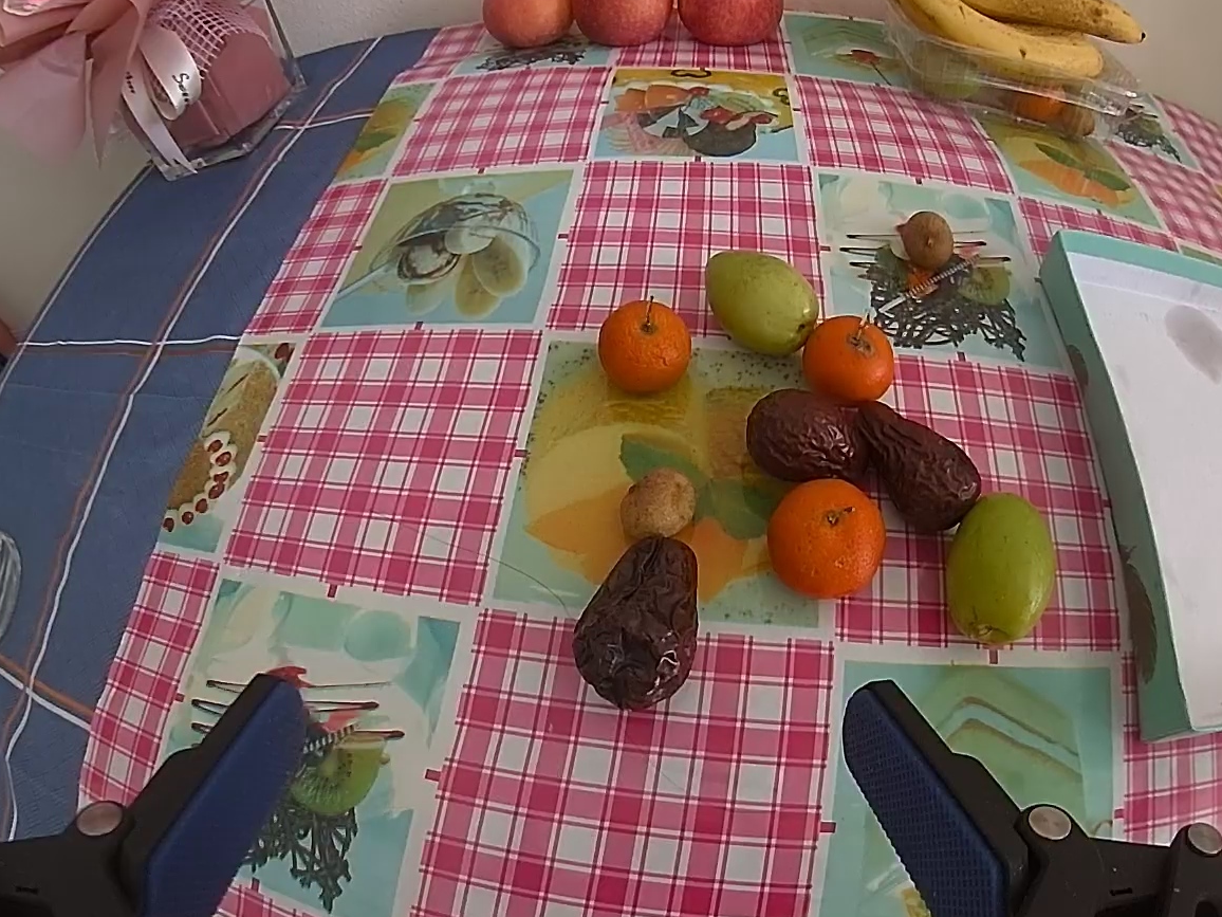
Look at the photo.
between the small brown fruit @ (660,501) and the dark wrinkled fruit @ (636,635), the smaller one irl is the small brown fruit.
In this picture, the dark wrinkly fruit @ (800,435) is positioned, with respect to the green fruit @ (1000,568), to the left.
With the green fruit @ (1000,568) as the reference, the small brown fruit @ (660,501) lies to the left in the picture.
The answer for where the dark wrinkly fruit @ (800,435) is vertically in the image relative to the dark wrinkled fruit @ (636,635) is up.
